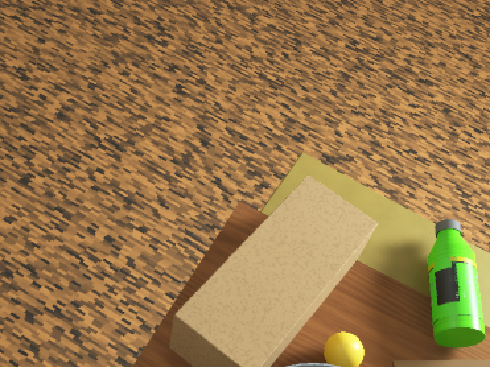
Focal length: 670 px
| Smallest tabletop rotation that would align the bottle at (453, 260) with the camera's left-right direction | 86 deg |
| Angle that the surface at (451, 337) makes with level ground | 90 deg |
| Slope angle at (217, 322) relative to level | 0 deg |
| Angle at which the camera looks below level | 52 deg |
